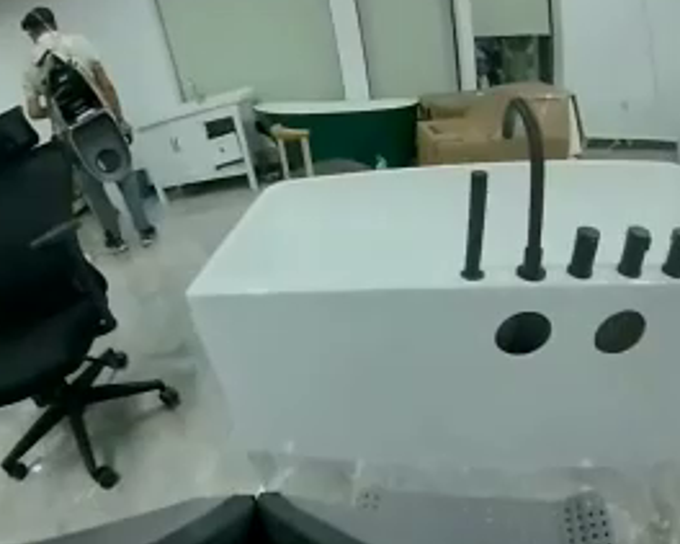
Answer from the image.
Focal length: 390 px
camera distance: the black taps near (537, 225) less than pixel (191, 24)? yep
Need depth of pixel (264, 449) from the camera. about 105.2 centimetres
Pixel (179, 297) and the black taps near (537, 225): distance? about 169.9 centimetres
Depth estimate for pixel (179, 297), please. about 188.1 centimetres
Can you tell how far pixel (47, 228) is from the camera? about 107.7 centimetres
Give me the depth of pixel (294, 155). about 203.1 centimetres
